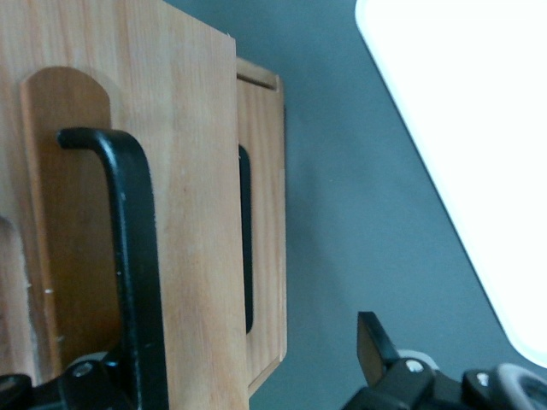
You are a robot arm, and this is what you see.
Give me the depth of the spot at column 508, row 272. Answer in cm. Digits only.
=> 28.9
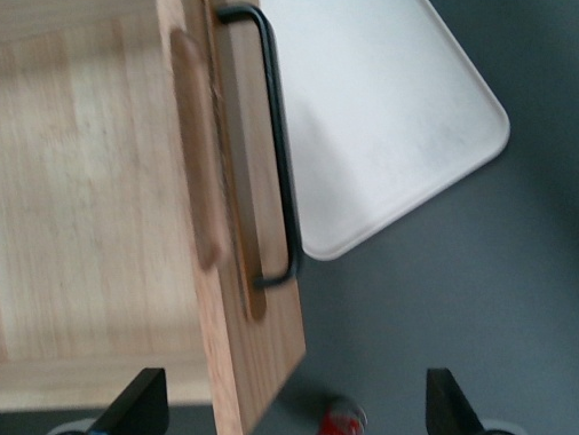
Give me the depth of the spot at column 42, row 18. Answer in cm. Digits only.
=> 34.0
